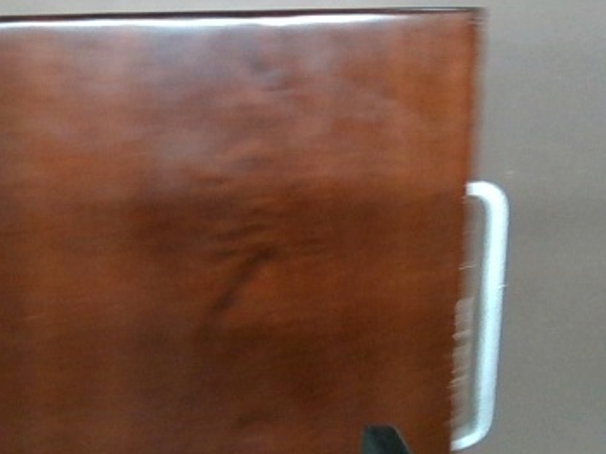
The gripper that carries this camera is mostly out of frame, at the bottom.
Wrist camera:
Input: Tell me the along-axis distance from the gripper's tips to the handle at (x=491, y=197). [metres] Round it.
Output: Approximately 0.26 m.
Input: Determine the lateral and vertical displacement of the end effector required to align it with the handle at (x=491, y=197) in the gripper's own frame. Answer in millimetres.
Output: You'd move 188 mm to the right and 38 mm up.
